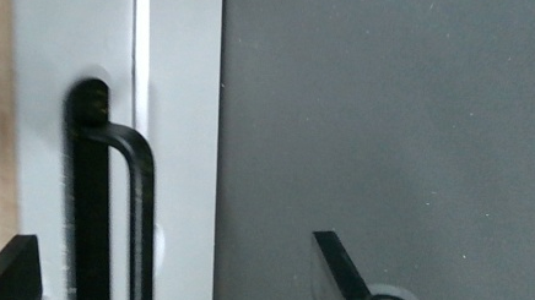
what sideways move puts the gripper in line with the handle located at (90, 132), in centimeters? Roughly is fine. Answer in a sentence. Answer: For the fingers to line up with the handle located at (90, 132), the hand should shift 4 cm left.
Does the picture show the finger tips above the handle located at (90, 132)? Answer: No.
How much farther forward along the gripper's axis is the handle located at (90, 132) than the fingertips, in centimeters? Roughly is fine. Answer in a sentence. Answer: In the pointing direction, the distance still to close between the jaws and the handle located at (90, 132) is 5 cm.
